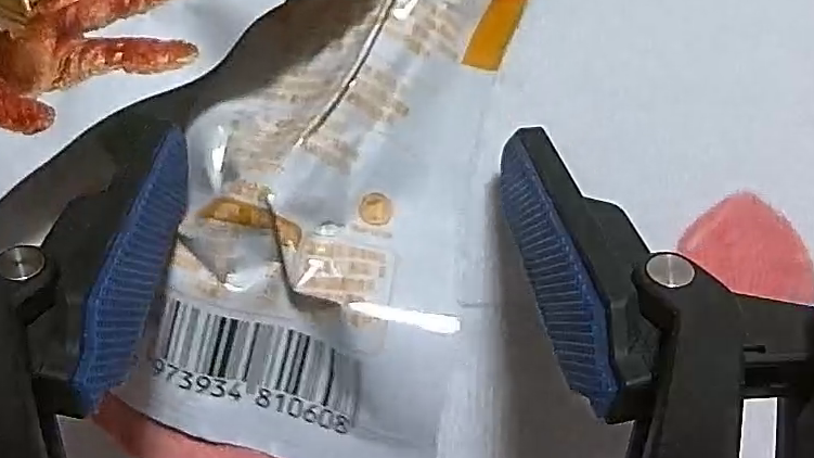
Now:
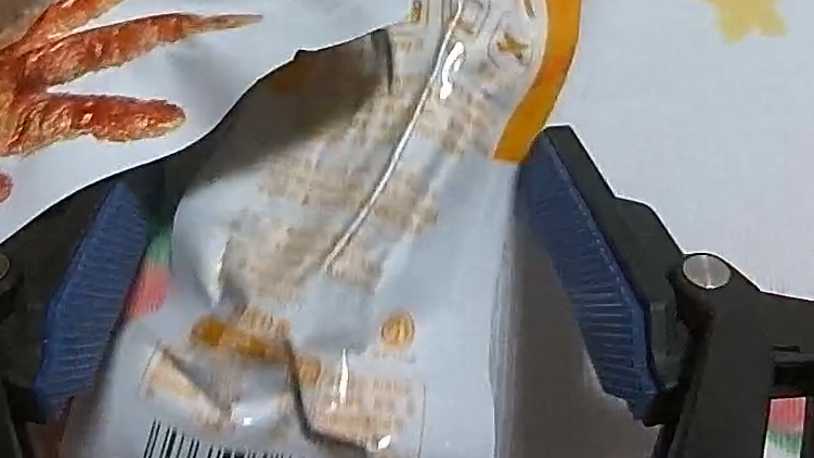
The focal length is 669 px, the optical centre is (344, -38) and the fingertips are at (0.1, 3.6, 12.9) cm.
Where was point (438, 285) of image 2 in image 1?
[412, 173]
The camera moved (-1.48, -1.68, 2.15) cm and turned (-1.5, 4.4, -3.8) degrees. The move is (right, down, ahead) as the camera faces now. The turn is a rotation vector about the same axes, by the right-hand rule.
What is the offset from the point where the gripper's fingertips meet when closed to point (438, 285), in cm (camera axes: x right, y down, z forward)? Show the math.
Same point in image 1: (412, 173)
Lens distortion: too large to triangulate
Depth ≈ 10.5 cm
Right of the camera ≈ 1.6 cm
Down from the camera ≈ 5.6 cm
From the fingertips = (right, down, depth) − fingertips = (1.6, 5.6, 10.5) − (0.1, 3.6, 12.9) = (1.5, 2.0, -2.4) cm
Would closing now pinch that exact spot? maybe
